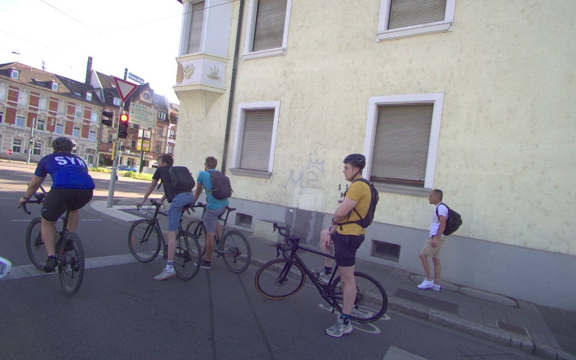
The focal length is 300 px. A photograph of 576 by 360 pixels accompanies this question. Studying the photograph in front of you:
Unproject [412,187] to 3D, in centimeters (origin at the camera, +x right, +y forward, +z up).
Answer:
(264, 635, 2)

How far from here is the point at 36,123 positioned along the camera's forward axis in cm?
4653

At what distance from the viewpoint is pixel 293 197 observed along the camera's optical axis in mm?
7785

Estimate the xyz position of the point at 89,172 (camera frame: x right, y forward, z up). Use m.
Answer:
(-2.42, 3.59, 0.18)

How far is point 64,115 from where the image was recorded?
163 ft

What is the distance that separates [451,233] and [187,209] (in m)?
4.32

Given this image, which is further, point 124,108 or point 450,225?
point 124,108

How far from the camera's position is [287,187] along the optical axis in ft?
25.8

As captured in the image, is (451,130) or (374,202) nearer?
(374,202)

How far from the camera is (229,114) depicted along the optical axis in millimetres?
8922

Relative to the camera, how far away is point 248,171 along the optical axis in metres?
8.40

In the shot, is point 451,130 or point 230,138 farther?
point 230,138

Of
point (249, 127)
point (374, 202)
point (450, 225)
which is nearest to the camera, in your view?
point (374, 202)

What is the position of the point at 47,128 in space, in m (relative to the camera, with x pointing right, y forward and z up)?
(-39.03, 47.87, 9.33)

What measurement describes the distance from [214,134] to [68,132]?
54.5 metres

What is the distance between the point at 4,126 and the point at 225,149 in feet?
174

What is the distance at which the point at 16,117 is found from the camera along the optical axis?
44469mm

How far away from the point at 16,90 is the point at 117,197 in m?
46.8

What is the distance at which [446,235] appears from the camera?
5034 millimetres

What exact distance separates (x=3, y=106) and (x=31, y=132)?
6032 millimetres

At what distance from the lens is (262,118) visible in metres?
8.61

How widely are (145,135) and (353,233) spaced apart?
35064mm

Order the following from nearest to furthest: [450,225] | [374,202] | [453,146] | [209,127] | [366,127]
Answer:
1. [374,202]
2. [450,225]
3. [453,146]
4. [366,127]
5. [209,127]
